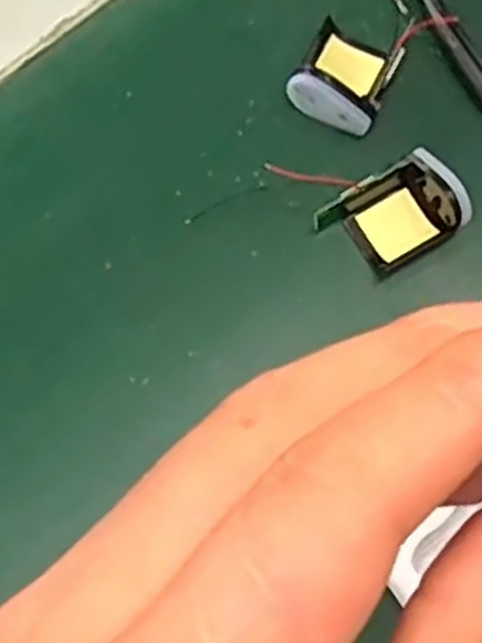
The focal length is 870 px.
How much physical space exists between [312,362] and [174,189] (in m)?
0.24

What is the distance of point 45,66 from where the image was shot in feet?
1.23

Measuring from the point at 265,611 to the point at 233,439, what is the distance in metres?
0.03

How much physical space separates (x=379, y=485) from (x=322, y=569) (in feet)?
0.04

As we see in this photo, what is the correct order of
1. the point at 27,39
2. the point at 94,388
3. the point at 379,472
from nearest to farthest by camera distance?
the point at 379,472 → the point at 94,388 → the point at 27,39

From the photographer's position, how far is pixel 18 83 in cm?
37.1

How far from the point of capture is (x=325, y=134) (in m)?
0.37

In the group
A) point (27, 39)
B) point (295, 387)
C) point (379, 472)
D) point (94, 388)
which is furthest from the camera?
point (27, 39)

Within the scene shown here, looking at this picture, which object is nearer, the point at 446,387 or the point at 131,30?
the point at 446,387

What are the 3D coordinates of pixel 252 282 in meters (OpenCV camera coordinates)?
(0.005, -0.015, 0.350)

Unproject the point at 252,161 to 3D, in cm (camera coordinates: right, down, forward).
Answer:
(0.5, -6.5, 36.3)

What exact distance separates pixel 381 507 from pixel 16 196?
28.1 centimetres

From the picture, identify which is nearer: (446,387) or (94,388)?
(446,387)

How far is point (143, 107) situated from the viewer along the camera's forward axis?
371 mm

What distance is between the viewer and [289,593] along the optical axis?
0.311ft

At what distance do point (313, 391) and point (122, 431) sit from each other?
0.719 feet

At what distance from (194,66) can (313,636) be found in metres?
0.32

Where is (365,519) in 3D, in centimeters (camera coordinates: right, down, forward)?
(1.5, 2.4, 10.1)

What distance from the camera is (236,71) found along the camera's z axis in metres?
0.38

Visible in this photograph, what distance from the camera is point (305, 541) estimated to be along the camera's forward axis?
98 mm

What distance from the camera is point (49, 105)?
1.206 ft

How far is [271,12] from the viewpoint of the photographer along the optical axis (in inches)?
15.10

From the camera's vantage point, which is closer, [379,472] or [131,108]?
[379,472]
